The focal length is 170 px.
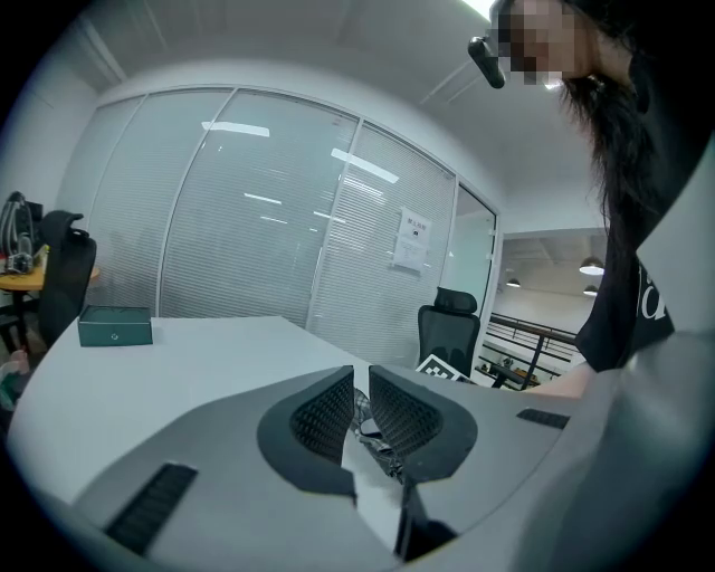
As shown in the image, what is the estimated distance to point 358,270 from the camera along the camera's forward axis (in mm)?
1176

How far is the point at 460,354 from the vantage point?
99.7cm

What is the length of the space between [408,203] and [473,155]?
1.33 m

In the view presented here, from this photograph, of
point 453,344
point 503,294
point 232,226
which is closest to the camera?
point 232,226

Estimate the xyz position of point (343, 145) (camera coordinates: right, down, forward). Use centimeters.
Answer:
(-11.5, -101.3, 102.0)

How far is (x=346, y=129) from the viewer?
1.01 meters

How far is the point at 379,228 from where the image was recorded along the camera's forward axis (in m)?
1.19

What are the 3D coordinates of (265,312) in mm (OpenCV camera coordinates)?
(-598, 175, 985)

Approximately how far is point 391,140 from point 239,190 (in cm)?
122.2

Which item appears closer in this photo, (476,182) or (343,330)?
(343,330)

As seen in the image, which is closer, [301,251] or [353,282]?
[301,251]

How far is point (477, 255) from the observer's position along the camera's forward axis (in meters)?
1.70

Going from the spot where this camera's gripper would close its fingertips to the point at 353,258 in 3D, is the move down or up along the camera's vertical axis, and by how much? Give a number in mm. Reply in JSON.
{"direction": "up", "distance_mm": 235}

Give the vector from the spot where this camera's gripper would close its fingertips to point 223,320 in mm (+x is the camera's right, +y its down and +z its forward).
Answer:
(-625, 108, 531)

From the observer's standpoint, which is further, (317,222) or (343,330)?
(343,330)

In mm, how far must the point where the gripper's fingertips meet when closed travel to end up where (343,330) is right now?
1121

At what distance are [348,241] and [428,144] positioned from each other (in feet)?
4.21

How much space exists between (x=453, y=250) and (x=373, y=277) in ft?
2.97

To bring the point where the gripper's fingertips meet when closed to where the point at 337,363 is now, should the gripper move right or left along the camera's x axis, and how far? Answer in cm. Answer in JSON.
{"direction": "left", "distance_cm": 8.9}

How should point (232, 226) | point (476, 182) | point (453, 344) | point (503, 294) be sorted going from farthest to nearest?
point (503, 294) > point (476, 182) > point (453, 344) > point (232, 226)

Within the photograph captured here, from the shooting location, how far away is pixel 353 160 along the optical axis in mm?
1060

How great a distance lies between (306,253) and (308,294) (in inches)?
10.58

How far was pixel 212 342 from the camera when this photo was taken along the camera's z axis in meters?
0.45

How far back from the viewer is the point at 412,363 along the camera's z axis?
1472mm

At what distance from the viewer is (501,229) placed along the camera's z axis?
1776 mm

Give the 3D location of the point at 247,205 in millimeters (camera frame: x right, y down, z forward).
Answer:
(-684, -490, 866)

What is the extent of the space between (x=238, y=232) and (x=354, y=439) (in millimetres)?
1128
